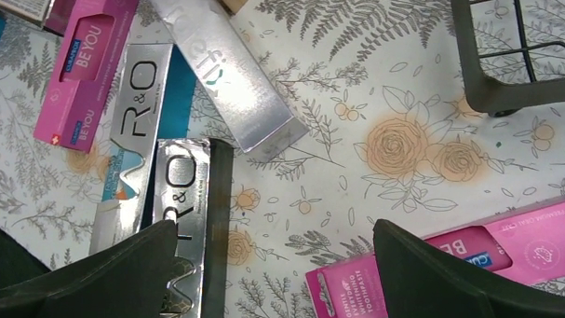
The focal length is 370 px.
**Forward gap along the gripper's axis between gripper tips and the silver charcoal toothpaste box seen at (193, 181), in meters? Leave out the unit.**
0.085

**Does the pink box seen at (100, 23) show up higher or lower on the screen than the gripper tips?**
higher

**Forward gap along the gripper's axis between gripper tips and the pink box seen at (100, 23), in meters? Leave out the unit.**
0.246

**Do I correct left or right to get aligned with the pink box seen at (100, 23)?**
left

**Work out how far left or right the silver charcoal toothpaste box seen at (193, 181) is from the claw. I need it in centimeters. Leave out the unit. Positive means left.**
5.8

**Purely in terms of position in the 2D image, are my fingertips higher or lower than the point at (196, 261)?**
higher

